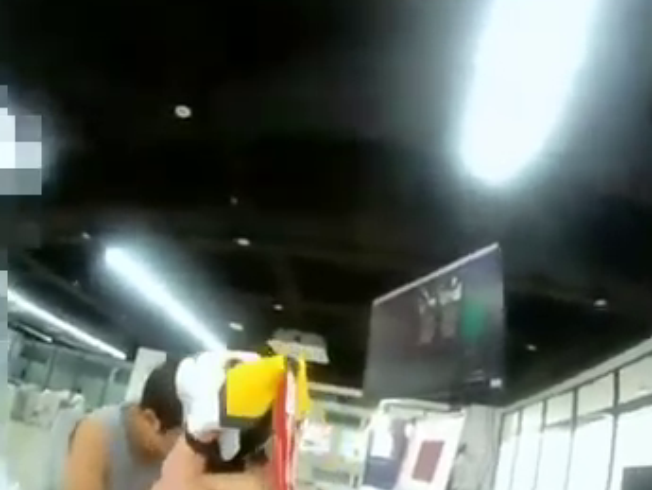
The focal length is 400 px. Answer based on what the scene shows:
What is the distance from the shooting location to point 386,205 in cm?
268.3

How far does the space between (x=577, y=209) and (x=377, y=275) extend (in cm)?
176.9

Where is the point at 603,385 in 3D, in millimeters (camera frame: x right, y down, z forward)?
(3366, 1385, 3719)

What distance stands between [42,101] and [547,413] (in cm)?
658.9

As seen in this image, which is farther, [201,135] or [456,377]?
[201,135]

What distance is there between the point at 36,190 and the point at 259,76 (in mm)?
2332

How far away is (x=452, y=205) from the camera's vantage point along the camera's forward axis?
2.560 m

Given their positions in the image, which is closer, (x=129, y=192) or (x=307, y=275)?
(x=129, y=192)

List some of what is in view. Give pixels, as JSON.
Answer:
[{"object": "thin red foil coffee pouch", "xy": [288, 451]}]

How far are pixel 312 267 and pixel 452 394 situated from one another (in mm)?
2672

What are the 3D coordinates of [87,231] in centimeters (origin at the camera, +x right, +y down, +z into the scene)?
(-223.1, -24.0, 334.5)

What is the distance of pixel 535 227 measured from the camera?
253.5 cm

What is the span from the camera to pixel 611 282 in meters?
2.717

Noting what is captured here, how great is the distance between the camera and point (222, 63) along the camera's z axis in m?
1.932

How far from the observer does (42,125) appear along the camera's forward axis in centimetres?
226.9

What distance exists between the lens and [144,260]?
3762 millimetres

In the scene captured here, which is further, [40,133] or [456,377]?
[40,133]

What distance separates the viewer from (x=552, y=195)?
2.269m
